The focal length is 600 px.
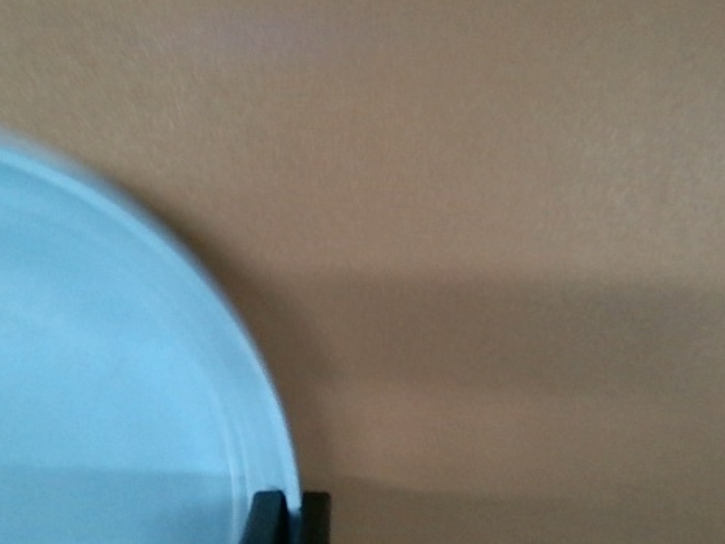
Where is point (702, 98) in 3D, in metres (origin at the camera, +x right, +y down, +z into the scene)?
(0.089, -0.045, 0.164)

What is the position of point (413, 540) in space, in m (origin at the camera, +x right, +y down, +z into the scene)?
(0.015, 0.078, 0.170)

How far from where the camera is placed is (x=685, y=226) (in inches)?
6.57

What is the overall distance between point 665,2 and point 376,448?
0.139 metres

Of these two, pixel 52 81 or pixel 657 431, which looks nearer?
pixel 52 81

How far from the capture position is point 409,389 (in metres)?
0.166

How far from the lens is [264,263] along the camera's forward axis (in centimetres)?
16.0

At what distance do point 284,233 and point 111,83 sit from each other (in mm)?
58

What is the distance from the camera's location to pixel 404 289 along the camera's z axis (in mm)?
163

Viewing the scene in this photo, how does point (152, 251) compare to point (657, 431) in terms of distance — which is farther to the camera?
point (657, 431)

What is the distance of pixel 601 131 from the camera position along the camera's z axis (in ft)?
0.534

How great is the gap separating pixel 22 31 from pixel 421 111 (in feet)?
0.337

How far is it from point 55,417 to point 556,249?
0.476 ft

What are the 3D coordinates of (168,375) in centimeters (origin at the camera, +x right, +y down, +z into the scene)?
(-5.3, 2.8, 15.9)

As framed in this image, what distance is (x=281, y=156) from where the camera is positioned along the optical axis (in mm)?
158

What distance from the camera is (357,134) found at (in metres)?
0.158

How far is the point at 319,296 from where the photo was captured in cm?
16.2

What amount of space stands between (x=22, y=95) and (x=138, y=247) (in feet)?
0.162

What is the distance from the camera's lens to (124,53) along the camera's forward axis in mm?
152
